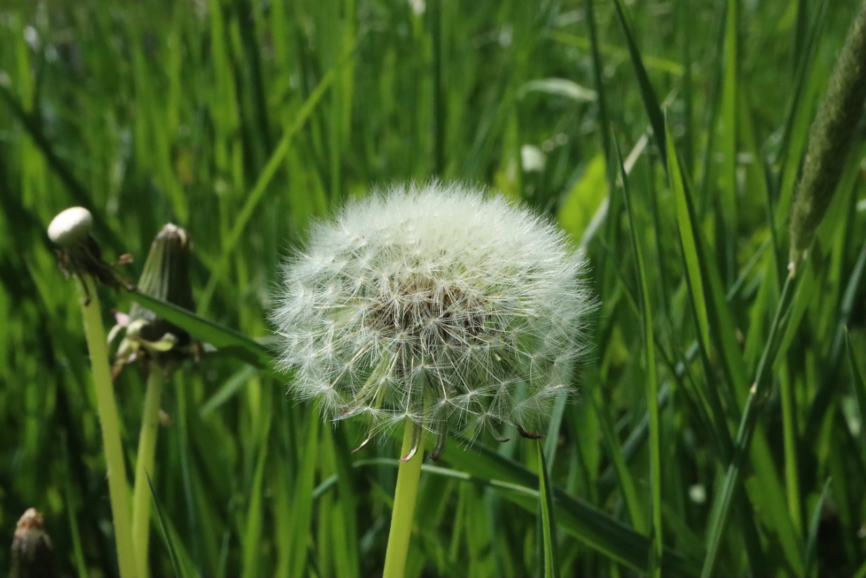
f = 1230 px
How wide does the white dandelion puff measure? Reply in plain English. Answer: I'd say 5 cm.
